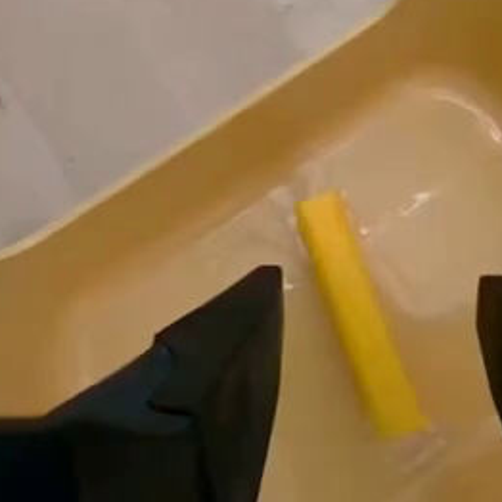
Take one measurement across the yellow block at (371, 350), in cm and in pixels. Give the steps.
Real span: about 7.5 cm
Edges: (314, 197), (403, 434)
Apparent span = sqrt((403 - 314)^2 + (434 - 197)^2) = 253 px
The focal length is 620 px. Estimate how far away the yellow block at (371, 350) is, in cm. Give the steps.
Depth = focal length * real span / apparent span = 620 * 7.5 / 253 = 18.4 cm
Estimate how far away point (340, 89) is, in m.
0.20
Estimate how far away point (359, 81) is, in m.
0.20
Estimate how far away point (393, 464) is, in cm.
19.9
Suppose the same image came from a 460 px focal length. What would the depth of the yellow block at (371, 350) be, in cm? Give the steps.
Depth = focal length * real span / apparent span = 460 * 7.5 / 253 = 13.6 cm
